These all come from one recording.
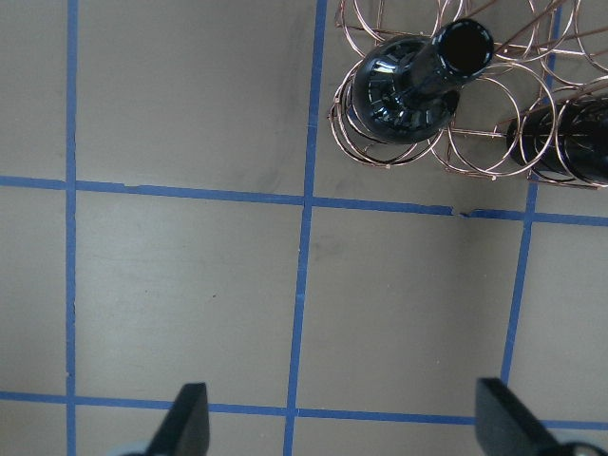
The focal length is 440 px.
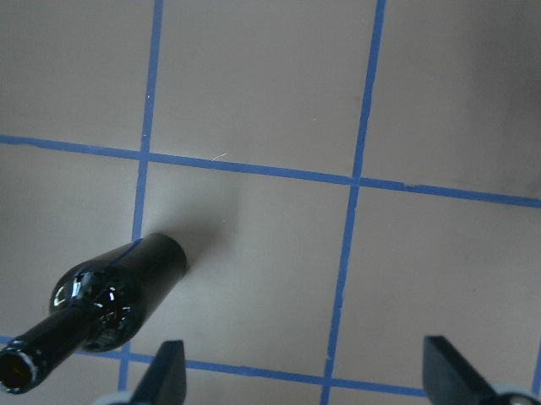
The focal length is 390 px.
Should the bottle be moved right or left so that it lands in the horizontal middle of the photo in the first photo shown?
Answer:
left
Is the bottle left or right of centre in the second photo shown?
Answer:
left
